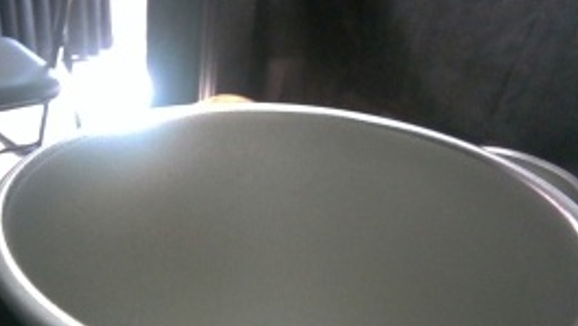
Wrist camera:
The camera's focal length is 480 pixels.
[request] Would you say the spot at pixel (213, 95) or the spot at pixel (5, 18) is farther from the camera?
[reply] The spot at pixel (5, 18).
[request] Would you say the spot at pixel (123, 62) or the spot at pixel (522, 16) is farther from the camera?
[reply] The spot at pixel (123, 62).
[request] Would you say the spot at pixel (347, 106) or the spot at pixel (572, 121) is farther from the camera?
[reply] The spot at pixel (347, 106).
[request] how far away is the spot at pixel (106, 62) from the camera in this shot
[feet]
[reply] 7.6 feet.
